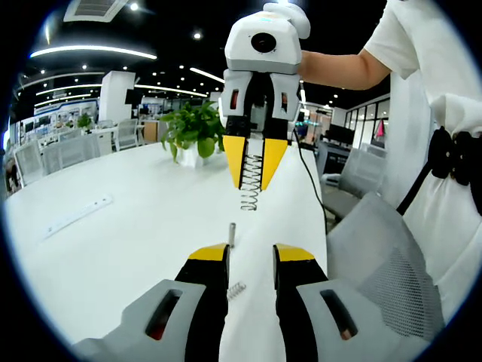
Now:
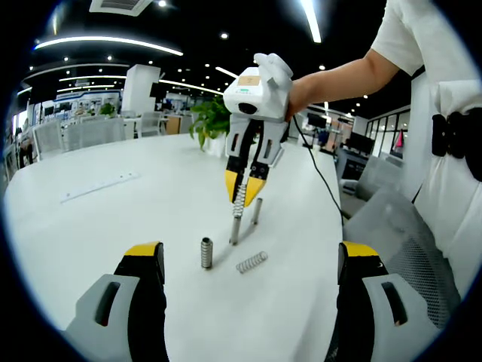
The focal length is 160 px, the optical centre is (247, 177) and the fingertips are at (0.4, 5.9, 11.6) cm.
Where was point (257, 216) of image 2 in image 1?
[233, 241]
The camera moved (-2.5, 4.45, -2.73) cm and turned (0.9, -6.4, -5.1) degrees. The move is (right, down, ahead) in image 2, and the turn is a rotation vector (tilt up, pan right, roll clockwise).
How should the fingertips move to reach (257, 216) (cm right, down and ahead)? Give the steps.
Same point in image 1: (233, 241)
Lens distortion: too large to triangulate
Depth by eye ≈ 32.4 cm
Right of the camera ≈ 2.1 cm
Down from the camera ≈ 8.2 cm
Offset = (right, down, depth) - fingertips = (2.1, 8.2, 32.4) - (0.4, 5.9, 11.6) = (1.7, 2.3, 20.8) cm
Between the fingers? no
